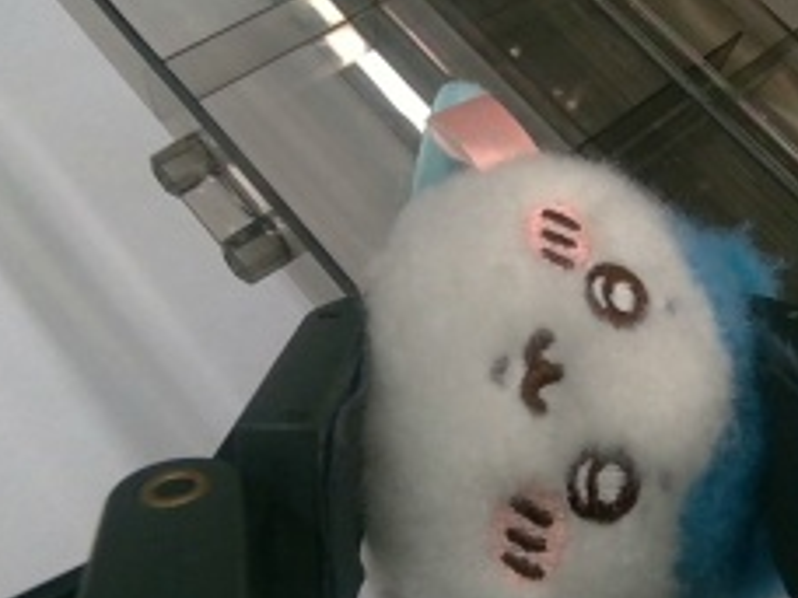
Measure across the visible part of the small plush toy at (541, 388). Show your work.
Real span: about 3.7 cm
Opposite edges: (372, 388), (750, 388)
Apparent span = 750 - 372 = 378 px
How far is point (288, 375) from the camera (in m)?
0.074
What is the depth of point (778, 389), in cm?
7.6
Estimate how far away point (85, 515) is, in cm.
19.7
